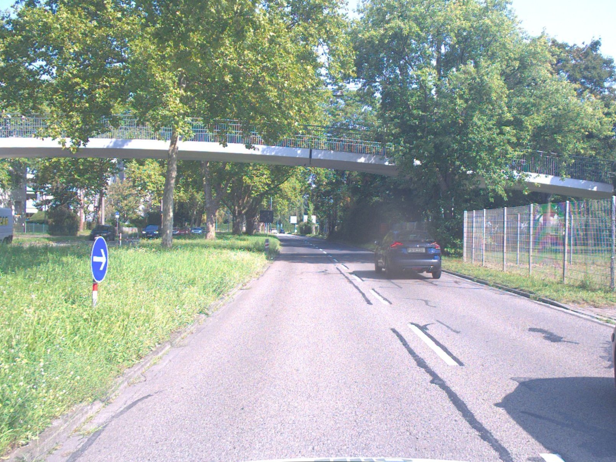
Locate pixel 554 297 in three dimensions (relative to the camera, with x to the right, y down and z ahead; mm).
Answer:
(5438, 1404, 13514)

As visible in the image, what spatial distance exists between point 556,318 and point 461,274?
9.94 meters

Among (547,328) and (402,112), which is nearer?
(547,328)

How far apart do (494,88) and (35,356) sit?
21323 mm

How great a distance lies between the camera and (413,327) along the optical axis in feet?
32.7

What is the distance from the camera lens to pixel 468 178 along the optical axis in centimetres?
2863

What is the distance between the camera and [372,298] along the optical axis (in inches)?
563

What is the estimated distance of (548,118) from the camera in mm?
26670

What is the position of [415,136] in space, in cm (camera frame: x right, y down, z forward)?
(490, -411, 2825)

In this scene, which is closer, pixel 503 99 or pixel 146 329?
pixel 146 329

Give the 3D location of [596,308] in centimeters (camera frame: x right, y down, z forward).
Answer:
(585, 149, 1239)

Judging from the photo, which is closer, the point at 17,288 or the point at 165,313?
the point at 165,313

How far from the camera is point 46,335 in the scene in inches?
233

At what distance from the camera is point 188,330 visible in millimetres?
9237

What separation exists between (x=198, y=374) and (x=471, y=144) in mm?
22046

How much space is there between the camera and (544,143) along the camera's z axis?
100 feet

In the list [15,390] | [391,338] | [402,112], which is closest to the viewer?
[15,390]

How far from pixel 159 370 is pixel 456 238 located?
2370 cm

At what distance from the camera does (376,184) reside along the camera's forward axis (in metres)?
51.4

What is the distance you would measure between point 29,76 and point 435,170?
16794 millimetres

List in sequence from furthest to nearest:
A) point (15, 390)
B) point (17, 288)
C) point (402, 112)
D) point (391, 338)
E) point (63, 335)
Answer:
point (402, 112) > point (17, 288) > point (391, 338) > point (63, 335) > point (15, 390)

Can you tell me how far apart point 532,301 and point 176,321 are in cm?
813

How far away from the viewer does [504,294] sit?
14.9 m
